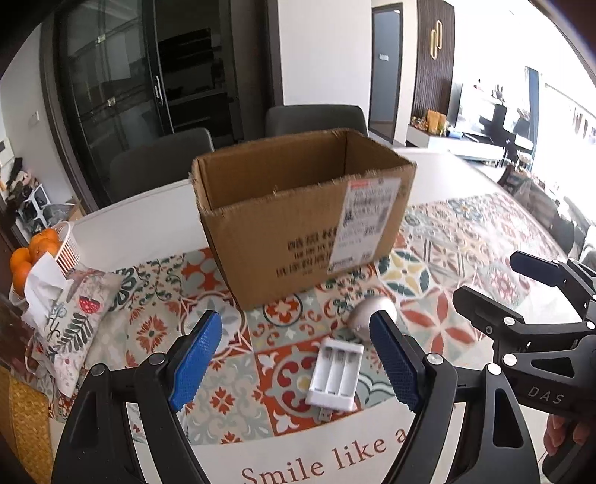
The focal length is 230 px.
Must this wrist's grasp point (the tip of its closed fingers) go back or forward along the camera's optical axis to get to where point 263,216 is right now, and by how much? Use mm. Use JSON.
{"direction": "forward", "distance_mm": 60}

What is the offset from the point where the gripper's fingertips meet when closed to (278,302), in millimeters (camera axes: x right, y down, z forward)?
(-21, 29, 161)

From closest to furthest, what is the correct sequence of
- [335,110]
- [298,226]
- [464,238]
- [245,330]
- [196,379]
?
[196,379] → [298,226] → [245,330] → [464,238] → [335,110]

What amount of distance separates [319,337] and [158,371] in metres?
0.213

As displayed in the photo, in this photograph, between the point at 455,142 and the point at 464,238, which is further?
the point at 455,142

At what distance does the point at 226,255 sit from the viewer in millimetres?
205

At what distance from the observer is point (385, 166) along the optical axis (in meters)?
0.275

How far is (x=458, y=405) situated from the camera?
0.563 feet

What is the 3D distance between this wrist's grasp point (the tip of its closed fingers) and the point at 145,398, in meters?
0.094

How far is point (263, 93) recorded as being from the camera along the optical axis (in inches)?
48.68

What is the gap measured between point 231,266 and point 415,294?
24.4 centimetres

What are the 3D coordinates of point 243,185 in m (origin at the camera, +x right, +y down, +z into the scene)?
(-0.076, -0.098, 0.317)

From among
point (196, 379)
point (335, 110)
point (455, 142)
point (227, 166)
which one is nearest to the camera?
point (196, 379)

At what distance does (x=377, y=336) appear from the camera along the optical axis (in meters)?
0.104

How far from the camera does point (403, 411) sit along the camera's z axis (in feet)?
0.599

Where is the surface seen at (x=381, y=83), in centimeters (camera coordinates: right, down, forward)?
(140.8, -276.9, 277.2)

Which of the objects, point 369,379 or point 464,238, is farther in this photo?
point 464,238

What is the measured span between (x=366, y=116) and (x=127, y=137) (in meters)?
1.662

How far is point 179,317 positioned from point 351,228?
249 millimetres

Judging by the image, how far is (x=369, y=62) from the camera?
41.60 inches

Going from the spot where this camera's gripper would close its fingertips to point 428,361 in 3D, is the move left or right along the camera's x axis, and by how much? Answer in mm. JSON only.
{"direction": "right", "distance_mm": 51}

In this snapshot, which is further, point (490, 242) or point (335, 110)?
point (335, 110)

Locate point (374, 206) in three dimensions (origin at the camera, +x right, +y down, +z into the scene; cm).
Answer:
(8.6, -5.2, 23.7)

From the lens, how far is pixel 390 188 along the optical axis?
22.9 centimetres

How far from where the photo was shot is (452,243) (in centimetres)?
35.2

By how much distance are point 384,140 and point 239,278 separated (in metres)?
3.352

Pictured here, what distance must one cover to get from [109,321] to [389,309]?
1.336 feet
